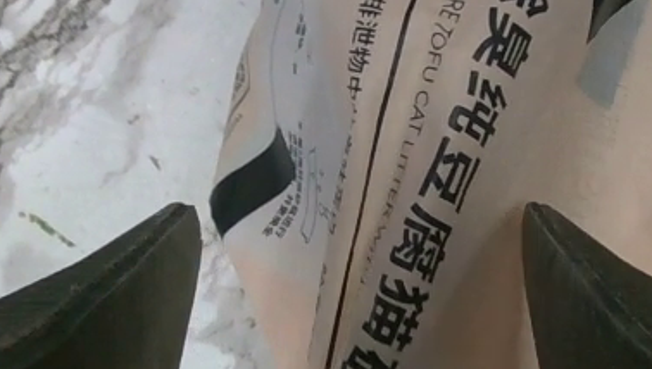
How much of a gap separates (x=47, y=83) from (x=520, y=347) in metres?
0.238

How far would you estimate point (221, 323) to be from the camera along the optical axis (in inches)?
12.95

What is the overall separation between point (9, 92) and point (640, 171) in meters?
0.259

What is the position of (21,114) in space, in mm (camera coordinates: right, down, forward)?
(-126, -30, 322)

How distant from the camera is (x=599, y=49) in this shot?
153mm

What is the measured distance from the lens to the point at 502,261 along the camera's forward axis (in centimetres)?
14.7

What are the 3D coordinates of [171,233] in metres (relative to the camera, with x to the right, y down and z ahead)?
(-0.026, 0.008, 0.132)

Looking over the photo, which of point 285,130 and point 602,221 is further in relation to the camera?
point 285,130

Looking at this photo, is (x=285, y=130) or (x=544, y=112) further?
(x=285, y=130)

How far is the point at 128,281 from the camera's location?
4.34 inches

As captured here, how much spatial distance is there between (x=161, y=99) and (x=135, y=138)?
0.067ft

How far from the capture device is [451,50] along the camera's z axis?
138 millimetres

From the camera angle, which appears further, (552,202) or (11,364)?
(552,202)

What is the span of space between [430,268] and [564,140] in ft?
0.129

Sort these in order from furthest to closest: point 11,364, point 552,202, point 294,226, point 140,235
point 294,226
point 552,202
point 140,235
point 11,364

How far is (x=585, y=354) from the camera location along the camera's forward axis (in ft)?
0.332

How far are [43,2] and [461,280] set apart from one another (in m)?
0.233

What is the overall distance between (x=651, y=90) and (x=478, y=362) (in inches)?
2.85

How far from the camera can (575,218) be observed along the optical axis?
0.156 m

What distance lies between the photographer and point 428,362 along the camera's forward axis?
0.146m

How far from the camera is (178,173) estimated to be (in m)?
0.315

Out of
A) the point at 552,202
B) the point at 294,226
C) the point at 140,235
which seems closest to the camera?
the point at 140,235

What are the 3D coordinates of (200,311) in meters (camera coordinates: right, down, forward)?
(-0.052, 0.053, 0.329)
